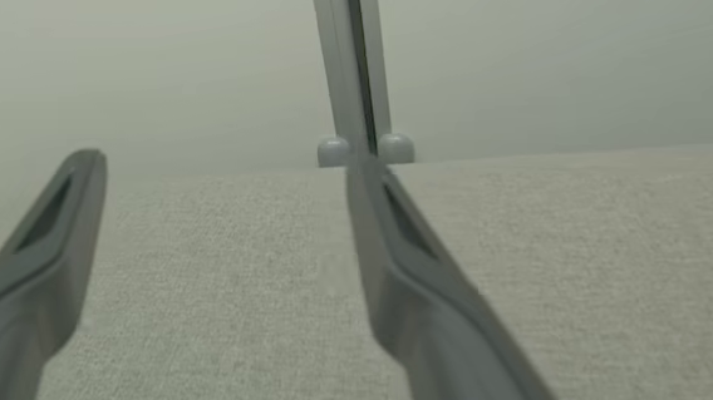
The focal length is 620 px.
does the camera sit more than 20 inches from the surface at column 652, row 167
No
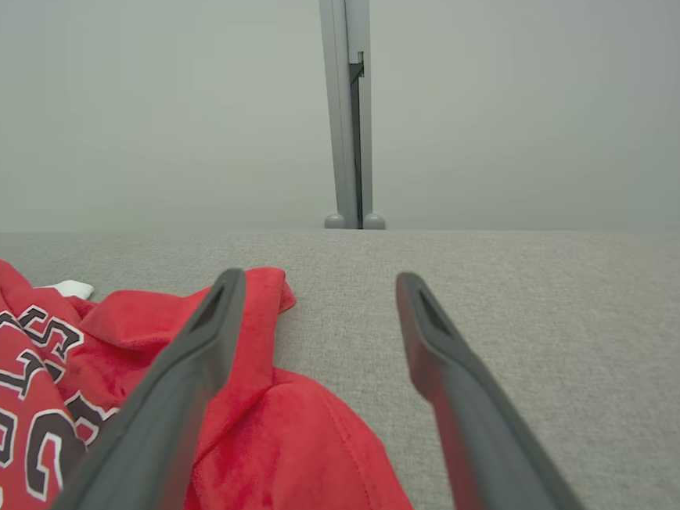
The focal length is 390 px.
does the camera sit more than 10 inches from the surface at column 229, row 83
Yes
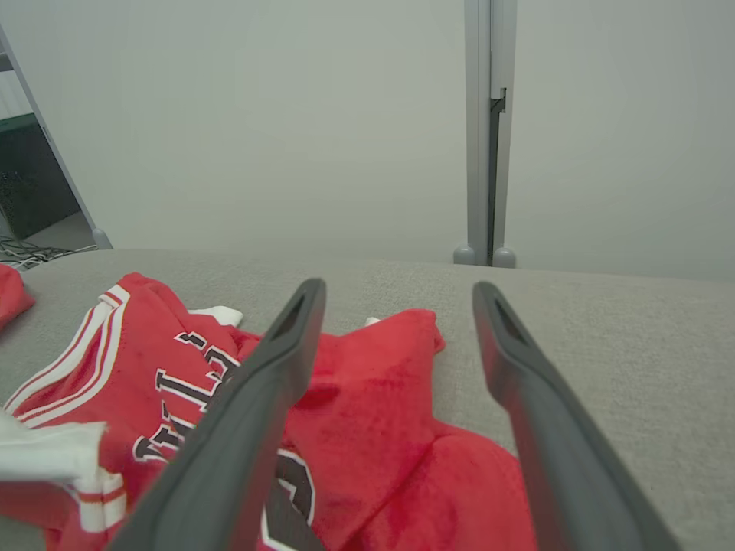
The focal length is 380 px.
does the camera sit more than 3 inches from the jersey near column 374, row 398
Yes
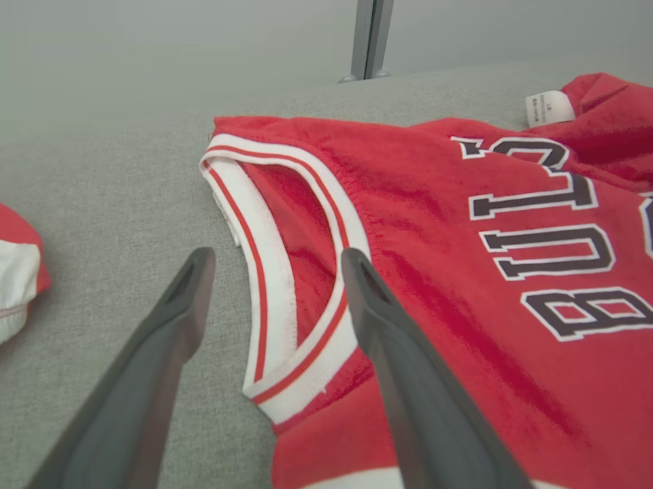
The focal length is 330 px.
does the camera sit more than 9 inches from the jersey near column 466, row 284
No
